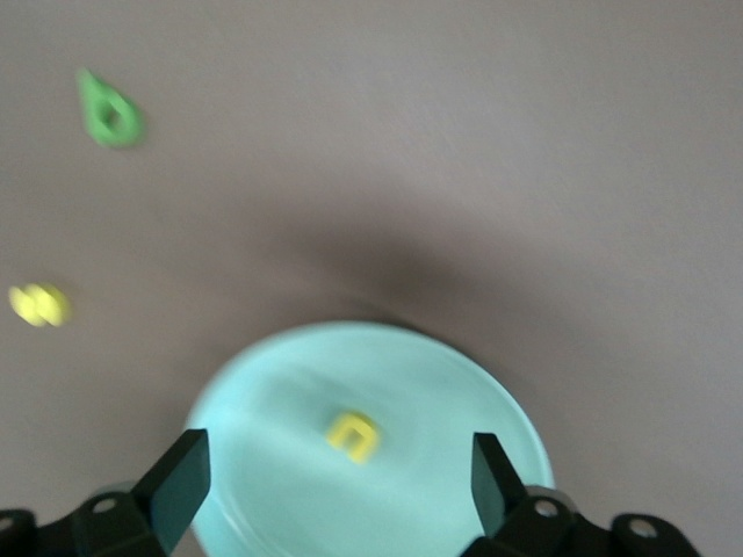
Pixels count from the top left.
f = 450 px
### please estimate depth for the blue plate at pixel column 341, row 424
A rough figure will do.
Approx. 25 centimetres

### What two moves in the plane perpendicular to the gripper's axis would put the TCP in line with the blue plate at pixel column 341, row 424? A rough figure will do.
Left 1 centimetre, down 3 centimetres

